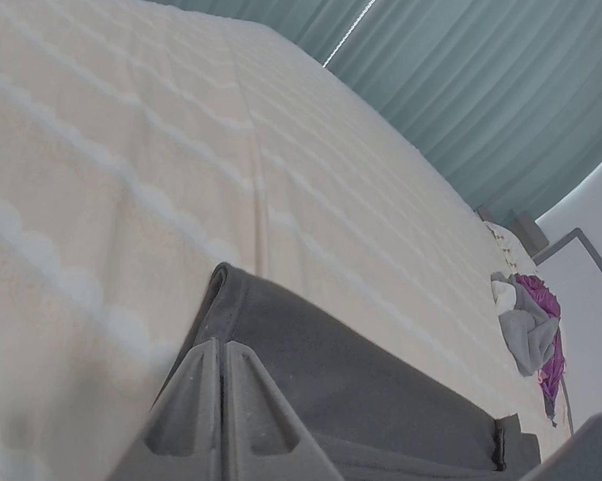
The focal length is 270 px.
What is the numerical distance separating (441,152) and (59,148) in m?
1.79

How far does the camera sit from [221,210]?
193 mm

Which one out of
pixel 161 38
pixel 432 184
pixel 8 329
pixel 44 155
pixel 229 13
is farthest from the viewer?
pixel 229 13

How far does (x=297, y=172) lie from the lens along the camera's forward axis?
30.2cm

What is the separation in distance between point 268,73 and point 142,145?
0.41 meters

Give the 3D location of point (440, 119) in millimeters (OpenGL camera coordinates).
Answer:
(810, 642, -1434)

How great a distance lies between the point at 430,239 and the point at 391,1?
133.7cm

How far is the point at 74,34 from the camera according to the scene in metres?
0.18

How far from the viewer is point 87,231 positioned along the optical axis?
11.3 cm

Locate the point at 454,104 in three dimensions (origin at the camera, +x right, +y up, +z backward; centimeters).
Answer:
(88.0, 70.2, -137.3)

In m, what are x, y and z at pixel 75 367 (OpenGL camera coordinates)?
(-0.088, -0.057, -0.084)

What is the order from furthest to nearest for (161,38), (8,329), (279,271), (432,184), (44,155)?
(432,184)
(161,38)
(279,271)
(44,155)
(8,329)

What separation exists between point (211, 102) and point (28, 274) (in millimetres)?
260

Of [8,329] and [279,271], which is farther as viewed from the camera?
[279,271]

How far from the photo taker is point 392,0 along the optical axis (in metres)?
1.10

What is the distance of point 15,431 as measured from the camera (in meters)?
0.06

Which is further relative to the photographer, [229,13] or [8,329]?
[229,13]

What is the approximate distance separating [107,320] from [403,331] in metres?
0.26

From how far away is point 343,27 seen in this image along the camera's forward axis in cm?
122.0

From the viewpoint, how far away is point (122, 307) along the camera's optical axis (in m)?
0.11

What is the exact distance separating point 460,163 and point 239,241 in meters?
1.77

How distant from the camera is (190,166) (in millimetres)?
194
